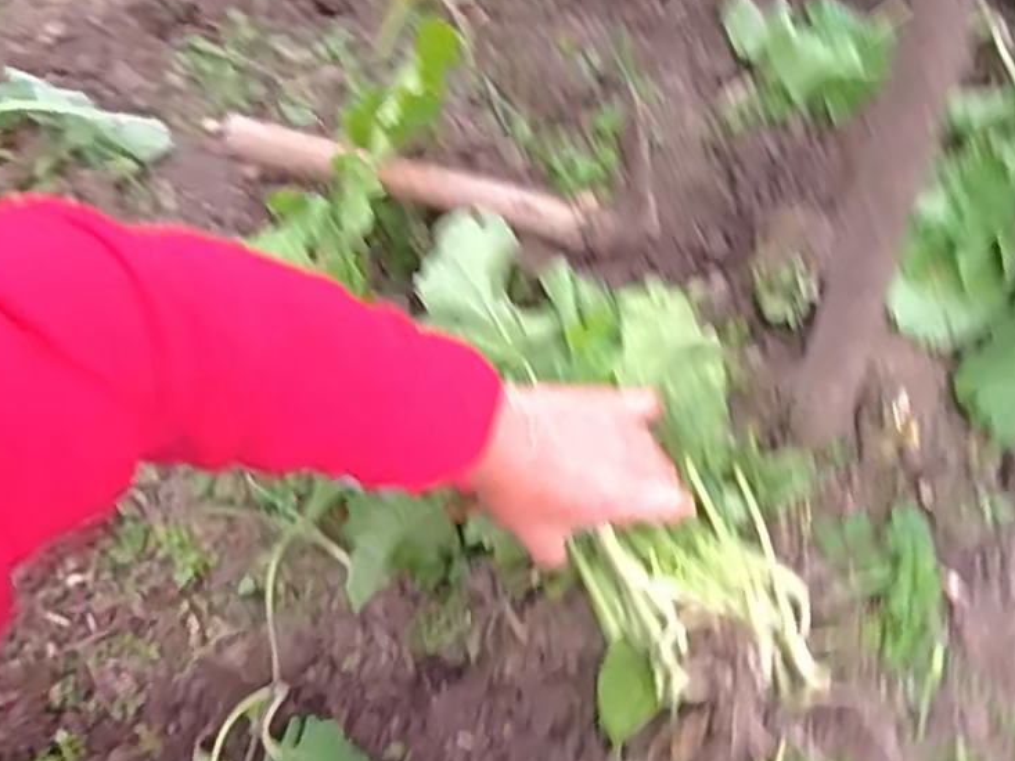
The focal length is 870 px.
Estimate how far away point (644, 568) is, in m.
0.50
